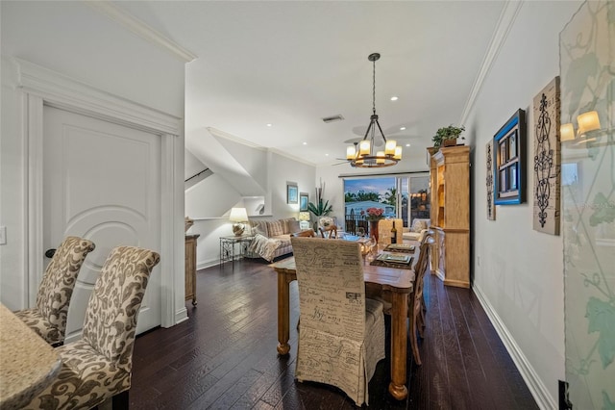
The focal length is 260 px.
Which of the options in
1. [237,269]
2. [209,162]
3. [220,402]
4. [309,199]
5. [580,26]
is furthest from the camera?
[309,199]

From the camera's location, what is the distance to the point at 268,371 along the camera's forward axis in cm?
190

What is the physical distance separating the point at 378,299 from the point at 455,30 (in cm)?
246

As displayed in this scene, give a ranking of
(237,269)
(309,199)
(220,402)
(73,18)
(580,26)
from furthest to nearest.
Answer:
(309,199)
(237,269)
(73,18)
(220,402)
(580,26)

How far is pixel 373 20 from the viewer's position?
7.16ft

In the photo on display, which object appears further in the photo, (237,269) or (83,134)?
(237,269)

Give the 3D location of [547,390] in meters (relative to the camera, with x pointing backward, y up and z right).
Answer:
(-1.53, -1.10, 1.42)

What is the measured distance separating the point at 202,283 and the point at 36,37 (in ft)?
11.1

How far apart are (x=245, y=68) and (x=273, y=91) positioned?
0.63m

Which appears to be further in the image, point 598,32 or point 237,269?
point 237,269

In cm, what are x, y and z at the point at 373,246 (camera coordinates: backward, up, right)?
(-278, -45, 71)

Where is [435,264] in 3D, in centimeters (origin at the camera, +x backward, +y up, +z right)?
(-446, -102, 222)

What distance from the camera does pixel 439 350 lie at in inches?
84.6

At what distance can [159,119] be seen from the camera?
249 centimetres

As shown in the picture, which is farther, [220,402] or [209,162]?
[209,162]

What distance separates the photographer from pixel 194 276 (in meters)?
3.19

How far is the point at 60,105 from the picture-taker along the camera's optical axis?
1.89 metres

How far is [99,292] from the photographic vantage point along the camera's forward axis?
52.4 inches

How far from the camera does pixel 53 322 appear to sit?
4.68ft

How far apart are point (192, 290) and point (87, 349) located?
6.37 ft

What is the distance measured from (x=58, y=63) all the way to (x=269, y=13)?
1617 mm

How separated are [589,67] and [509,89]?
4.66ft

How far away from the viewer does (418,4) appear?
2.02 metres
